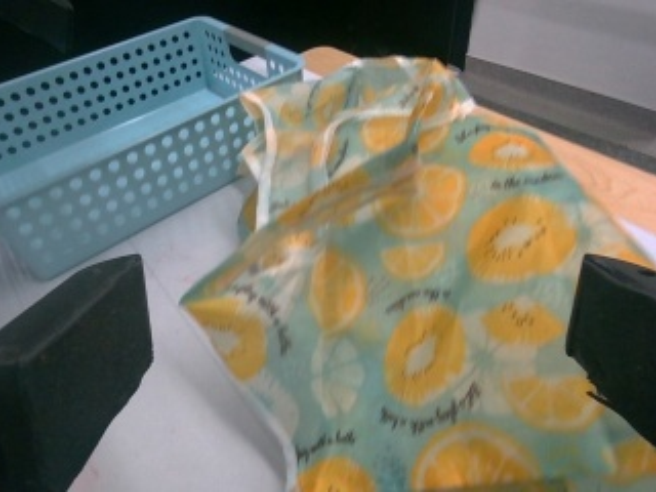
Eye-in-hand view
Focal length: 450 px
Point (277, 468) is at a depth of 23.7 cm.
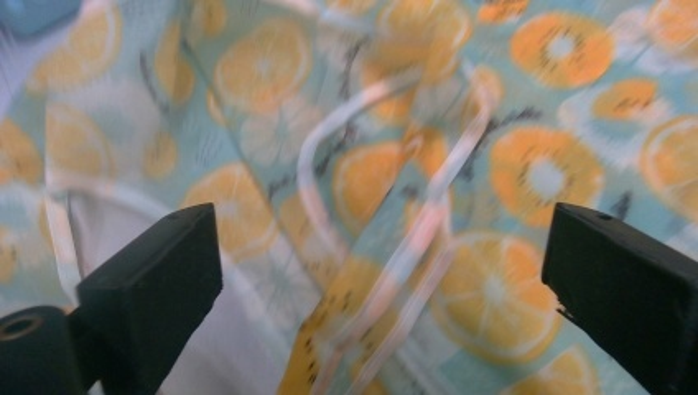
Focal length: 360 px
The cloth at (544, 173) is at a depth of 15.3 cm.
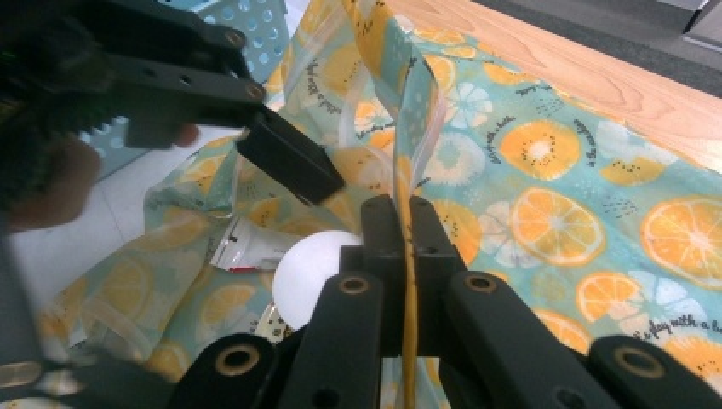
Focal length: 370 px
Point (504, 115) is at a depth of 26.1 cm.
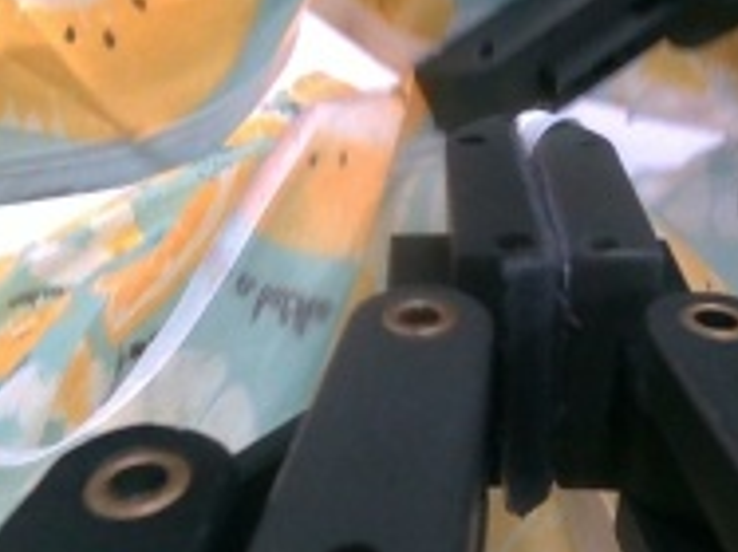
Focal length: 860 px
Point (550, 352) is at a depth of 8.8 cm.
